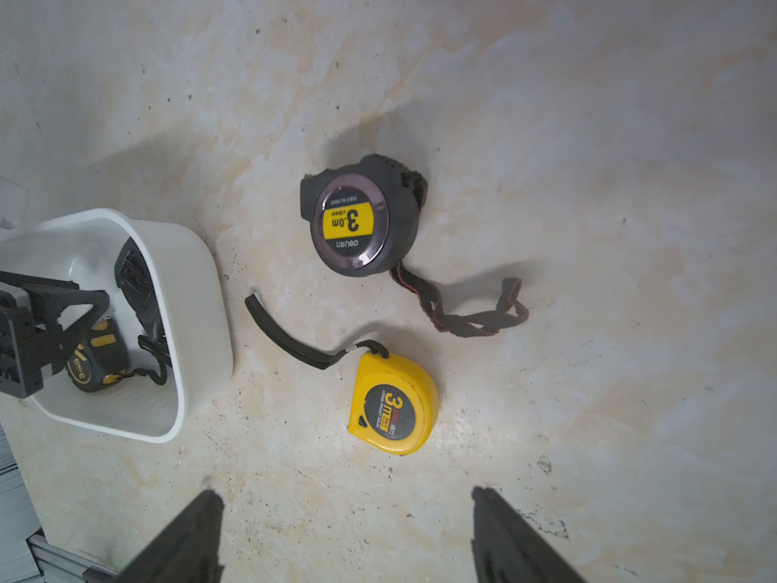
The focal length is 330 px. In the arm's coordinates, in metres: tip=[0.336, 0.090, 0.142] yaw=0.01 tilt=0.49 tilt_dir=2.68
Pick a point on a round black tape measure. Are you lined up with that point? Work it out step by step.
Round black tape measure: at (361, 201)
Spot straight below the gripper: (440, 344)
Error right in the image ≈ -0.039 m
Error up in the image ≈ 0.082 m
Image right, in the arm's axes = (cos(yaw), sin(yaw)) = (cos(0.01), sin(0.01)) = (1.000, 0.010)
Image up, in the arm's axes = (-sin(yaw), cos(yaw)) = (-0.010, 1.000)
Move = error right · image right + error up · image up = -0.039 · (1.000, 0.010) + 0.082 · (-0.010, 1.000) = (-0.040, 0.082) m
New position = tip + move = (0.336, 0.090) + (-0.040, 0.082) = (0.296, 0.172) m
Length of the move = √((-0.040)² + 0.082²) = 0.091 m
Lined up (within 0.02 m)? 0.091 ≥ 0.02, so no
